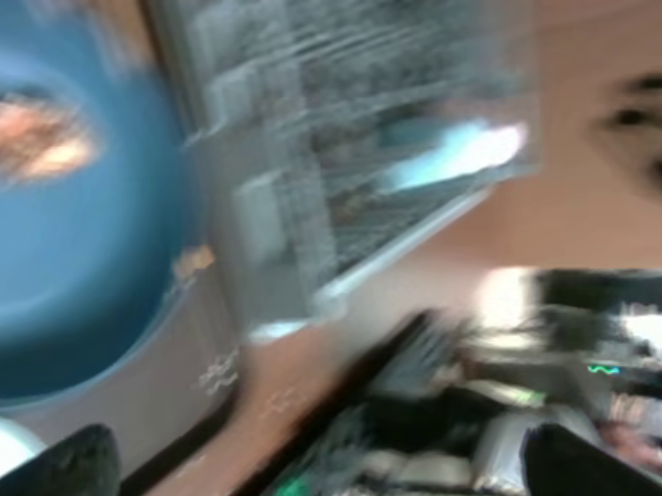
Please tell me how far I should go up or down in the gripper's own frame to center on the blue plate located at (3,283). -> 0.051 metres down.
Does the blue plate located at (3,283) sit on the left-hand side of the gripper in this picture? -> Yes.
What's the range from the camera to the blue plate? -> About 0.272 metres.
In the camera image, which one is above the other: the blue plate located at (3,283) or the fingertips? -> The blue plate located at (3,283).
